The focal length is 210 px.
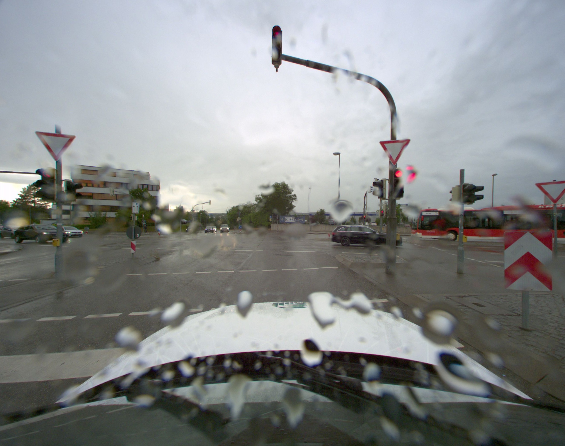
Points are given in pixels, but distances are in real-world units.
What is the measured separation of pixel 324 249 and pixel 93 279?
991cm

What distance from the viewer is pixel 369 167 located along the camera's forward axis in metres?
6.52

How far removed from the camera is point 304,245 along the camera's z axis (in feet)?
48.2

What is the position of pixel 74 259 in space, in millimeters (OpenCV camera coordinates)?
(-10303, 1819, 10286)

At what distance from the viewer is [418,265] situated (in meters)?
7.81

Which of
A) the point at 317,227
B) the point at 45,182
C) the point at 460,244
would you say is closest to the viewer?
the point at 460,244

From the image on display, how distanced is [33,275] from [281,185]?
46245mm

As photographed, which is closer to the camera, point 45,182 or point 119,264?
point 45,182

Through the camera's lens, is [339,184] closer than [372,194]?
No

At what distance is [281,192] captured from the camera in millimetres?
48286

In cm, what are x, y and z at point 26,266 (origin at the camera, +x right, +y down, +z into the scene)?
(-1031, 175, 839)

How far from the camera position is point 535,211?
62.5ft

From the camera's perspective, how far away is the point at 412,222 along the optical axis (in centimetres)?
2220

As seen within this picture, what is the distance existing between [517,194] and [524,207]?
49.9 feet

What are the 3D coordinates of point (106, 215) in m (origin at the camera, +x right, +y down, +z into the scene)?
(-48.10, -1.70, 56.45)

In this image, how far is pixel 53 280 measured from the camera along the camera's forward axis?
5948mm

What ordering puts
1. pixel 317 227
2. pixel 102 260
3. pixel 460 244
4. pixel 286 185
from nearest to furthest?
pixel 460 244, pixel 102 260, pixel 317 227, pixel 286 185

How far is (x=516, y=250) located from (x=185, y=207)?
42361mm

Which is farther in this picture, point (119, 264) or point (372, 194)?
point (119, 264)

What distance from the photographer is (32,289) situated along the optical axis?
515 centimetres

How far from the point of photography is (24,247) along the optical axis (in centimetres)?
1569

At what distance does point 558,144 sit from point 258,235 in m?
26.4

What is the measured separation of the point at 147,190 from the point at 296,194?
43.8 m
